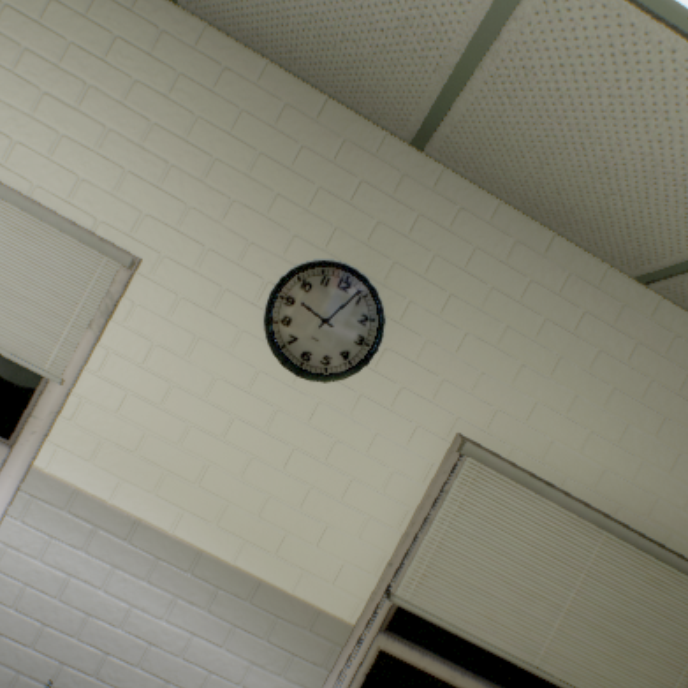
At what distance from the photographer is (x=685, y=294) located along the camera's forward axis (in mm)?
2218

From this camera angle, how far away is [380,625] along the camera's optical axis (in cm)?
214

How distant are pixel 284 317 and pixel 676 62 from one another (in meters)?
1.28

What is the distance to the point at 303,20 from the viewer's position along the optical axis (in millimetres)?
1877

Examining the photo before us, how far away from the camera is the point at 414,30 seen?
5.53 feet

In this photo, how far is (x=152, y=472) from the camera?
199 cm

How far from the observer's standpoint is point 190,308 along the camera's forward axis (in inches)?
81.4

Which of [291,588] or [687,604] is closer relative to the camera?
[291,588]

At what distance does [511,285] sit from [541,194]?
34 centimetres

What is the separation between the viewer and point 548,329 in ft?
7.43

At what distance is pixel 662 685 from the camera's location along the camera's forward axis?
213 cm

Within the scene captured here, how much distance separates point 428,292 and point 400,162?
49 centimetres

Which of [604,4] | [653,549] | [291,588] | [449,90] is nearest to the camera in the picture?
[604,4]

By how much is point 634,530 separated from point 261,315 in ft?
5.53

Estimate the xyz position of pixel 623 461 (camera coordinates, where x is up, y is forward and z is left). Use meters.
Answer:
(-0.48, 2.26, -1.10)

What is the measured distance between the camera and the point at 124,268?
6.65 ft

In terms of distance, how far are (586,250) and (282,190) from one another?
1179 mm

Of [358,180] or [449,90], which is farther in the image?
[358,180]

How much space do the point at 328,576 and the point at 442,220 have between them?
55.8 inches

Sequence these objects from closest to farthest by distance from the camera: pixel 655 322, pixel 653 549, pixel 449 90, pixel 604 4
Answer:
pixel 604 4 < pixel 449 90 < pixel 653 549 < pixel 655 322

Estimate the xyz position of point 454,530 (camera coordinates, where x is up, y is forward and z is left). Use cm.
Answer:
(-71, 207, -41)

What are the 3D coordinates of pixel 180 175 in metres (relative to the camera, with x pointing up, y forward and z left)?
(0.60, 2.11, 0.60)

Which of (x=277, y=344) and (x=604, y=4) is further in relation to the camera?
(x=277, y=344)
